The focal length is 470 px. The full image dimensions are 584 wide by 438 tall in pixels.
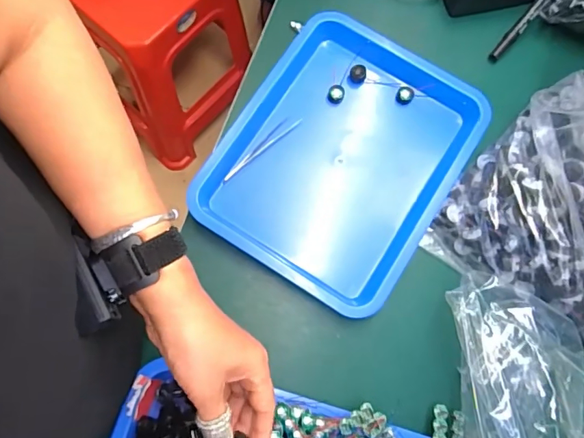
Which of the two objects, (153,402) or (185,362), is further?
(153,402)

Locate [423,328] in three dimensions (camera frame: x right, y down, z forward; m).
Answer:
(0.147, 0.124, 0.536)

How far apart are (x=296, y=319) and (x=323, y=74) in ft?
1.02

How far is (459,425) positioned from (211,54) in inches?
48.13

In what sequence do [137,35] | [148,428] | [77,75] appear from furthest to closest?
[137,35] > [148,428] > [77,75]

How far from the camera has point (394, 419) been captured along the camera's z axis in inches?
19.93

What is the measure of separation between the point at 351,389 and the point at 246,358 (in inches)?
9.15

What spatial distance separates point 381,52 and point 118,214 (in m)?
0.45

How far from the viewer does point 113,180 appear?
29.4 centimetres

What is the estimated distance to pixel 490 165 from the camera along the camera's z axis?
0.55m

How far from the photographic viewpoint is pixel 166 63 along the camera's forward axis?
100.3 cm

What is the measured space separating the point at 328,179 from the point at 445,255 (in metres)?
0.17

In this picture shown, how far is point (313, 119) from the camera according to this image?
604mm

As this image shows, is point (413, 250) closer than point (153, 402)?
No

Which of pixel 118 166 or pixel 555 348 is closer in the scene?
pixel 118 166

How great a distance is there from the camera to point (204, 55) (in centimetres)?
140.1

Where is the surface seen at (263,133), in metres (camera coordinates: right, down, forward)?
(-0.037, -0.108, 0.592)

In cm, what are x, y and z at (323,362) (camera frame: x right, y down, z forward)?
(3.5, 16.4, 53.5)

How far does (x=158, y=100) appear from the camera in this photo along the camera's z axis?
1.05 m

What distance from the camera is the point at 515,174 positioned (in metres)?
0.53

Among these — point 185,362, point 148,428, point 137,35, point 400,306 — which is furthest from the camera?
point 137,35

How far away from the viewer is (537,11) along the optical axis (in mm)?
639

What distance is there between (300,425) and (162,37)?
807 mm
